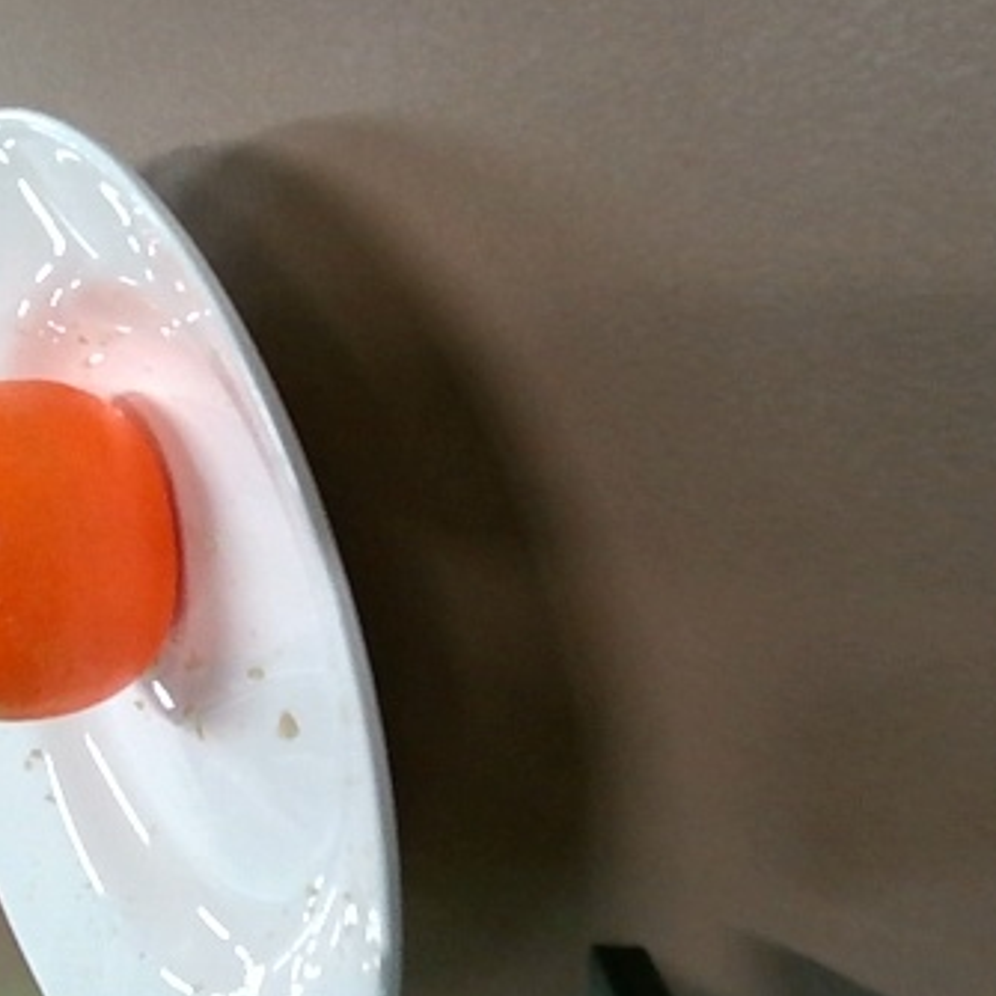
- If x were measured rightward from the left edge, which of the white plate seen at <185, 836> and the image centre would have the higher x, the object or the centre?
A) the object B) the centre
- B)
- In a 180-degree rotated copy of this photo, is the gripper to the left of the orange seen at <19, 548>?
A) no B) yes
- B)
